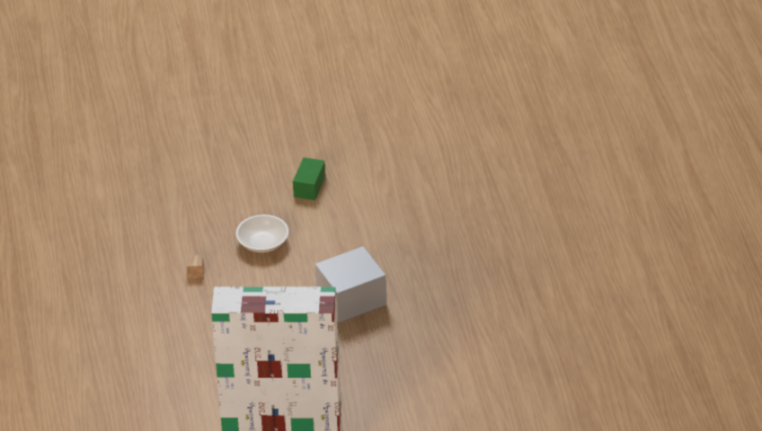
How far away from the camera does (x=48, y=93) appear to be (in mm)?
5049

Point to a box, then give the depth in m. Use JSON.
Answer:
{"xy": [353, 282], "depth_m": 4.566}

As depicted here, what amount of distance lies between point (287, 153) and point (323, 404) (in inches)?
29.33

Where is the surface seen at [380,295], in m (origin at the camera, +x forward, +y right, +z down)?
(4.600, -0.001, 0.128)

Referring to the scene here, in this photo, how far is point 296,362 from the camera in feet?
13.852

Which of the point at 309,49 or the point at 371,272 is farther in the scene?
the point at 309,49

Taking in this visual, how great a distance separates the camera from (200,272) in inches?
183.97

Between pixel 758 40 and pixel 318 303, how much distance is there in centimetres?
128.3

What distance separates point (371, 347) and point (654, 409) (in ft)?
1.509

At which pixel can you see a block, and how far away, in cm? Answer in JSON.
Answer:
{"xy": [309, 179], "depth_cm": 480.3}

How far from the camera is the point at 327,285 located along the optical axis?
4.581m

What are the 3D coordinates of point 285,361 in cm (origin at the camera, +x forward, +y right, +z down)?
(422.2, -14.0, 21.4)

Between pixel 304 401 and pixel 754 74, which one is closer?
pixel 304 401

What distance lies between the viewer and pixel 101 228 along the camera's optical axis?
477.7 centimetres

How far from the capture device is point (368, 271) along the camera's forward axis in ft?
15.040

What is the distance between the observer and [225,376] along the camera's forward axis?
4.246 m

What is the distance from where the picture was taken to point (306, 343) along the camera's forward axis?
4196 millimetres

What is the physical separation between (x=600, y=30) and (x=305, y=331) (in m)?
1.193

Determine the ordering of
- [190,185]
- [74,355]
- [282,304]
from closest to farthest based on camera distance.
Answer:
1. [282,304]
2. [74,355]
3. [190,185]
